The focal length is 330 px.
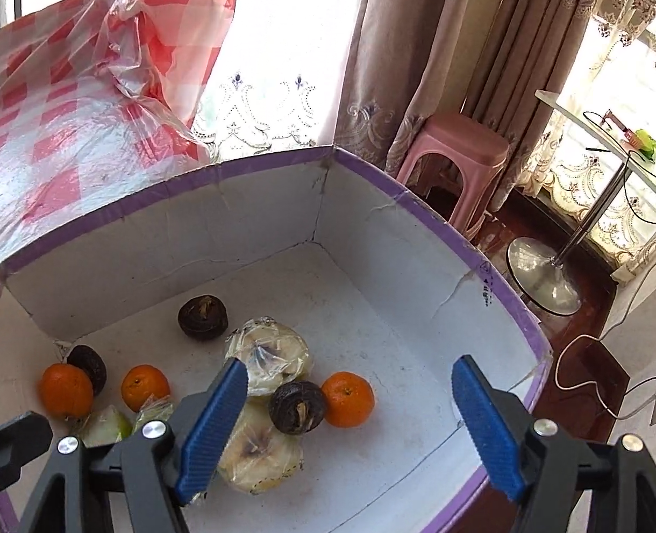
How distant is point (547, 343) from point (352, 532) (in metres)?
0.180

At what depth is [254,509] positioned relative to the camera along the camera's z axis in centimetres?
18.0

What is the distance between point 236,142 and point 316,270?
35.44 inches

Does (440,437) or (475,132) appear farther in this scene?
(475,132)

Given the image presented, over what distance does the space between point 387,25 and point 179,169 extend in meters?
0.818

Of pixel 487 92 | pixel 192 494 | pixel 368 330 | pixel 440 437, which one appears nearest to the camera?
pixel 192 494

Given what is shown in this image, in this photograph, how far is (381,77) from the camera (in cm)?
86.2

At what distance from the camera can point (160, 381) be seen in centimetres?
20.6

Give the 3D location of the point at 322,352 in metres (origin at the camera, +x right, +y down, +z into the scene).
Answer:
(-0.005, 0.071, 0.270)

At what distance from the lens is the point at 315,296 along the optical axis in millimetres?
306

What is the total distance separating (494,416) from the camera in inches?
2.93

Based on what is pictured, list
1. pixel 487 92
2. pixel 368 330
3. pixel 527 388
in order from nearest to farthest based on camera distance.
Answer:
1. pixel 527 388
2. pixel 368 330
3. pixel 487 92

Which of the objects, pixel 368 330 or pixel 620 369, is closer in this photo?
pixel 368 330

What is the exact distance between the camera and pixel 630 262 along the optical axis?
1036 millimetres

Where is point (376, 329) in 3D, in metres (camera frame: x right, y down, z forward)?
(0.043, 0.057, 0.291)

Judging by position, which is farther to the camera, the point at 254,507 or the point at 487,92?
the point at 487,92

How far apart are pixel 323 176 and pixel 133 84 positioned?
24.9 centimetres

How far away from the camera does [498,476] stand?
0.213 feet

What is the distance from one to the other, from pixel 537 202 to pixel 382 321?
151.0 cm

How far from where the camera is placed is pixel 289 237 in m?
0.327

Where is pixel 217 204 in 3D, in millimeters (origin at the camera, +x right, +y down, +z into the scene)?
(-88, -50, 250)

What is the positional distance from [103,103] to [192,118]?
5.27 inches

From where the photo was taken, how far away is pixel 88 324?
232 mm
